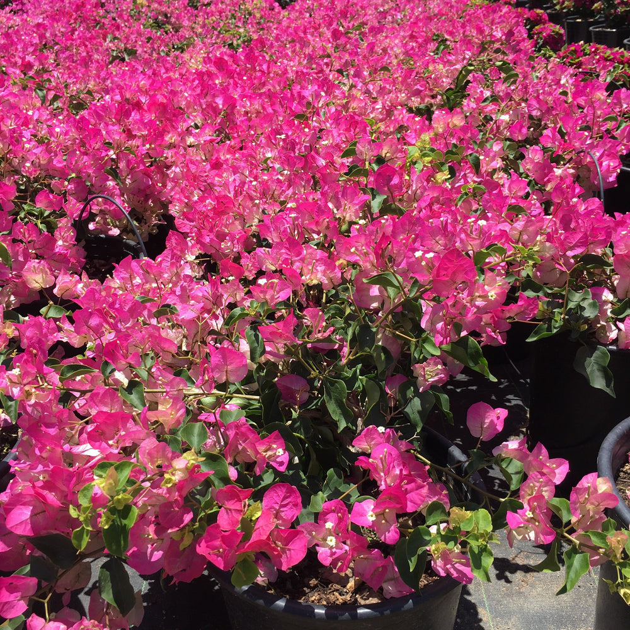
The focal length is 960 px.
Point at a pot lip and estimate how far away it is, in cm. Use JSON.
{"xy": [353, 610], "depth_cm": 98.9}
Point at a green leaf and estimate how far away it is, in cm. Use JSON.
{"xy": [116, 585], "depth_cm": 92.0}
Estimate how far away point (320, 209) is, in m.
1.13
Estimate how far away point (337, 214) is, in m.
1.15
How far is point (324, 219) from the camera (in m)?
1.13
